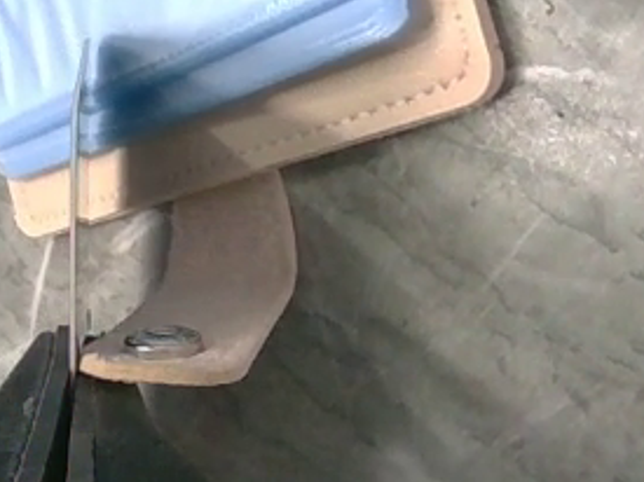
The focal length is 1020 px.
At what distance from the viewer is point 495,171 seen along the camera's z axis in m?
0.137

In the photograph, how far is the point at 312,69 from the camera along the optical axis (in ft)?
0.454

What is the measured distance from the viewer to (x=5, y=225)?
0.205 m

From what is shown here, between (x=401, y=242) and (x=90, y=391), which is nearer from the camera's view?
(x=90, y=391)

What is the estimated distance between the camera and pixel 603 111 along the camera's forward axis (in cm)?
12.7

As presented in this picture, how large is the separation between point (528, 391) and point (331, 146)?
42 mm

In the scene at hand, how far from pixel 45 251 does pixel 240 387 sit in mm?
53

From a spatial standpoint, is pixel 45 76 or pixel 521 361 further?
pixel 45 76

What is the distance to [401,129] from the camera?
13.9cm

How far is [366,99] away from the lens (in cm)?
13.8

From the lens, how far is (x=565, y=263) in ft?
0.439

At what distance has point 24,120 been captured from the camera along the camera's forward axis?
0.567 feet

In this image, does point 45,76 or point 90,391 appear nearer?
point 90,391

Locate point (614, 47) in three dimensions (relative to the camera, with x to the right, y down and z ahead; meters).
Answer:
(0.032, -0.022, 0.124)

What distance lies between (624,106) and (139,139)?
0.072 meters

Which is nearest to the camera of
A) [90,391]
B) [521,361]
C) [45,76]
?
[90,391]

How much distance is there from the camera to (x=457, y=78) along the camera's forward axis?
0.433 ft

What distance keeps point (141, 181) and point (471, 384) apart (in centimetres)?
6.0

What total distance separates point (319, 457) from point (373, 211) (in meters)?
0.043

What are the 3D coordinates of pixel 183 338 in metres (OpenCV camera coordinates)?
(-0.020, 0.014, 0.142)

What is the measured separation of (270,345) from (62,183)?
0.157 ft

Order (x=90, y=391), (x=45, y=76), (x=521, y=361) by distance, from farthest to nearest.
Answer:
(x=45, y=76) > (x=521, y=361) > (x=90, y=391)

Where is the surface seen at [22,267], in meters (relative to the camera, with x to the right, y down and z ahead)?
(-0.062, 0.006, 0.204)
